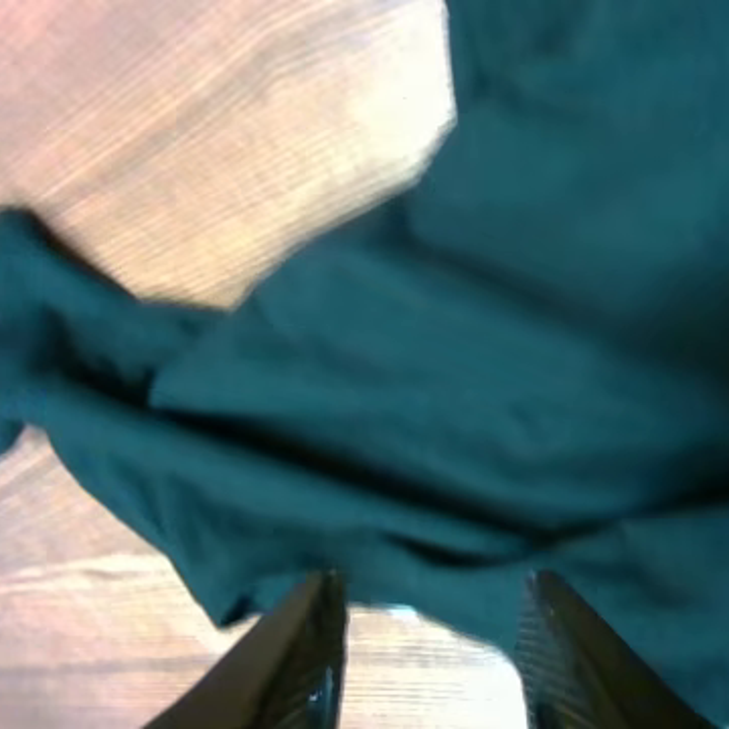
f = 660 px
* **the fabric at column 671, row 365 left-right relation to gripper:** right
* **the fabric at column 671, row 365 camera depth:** 9 inches
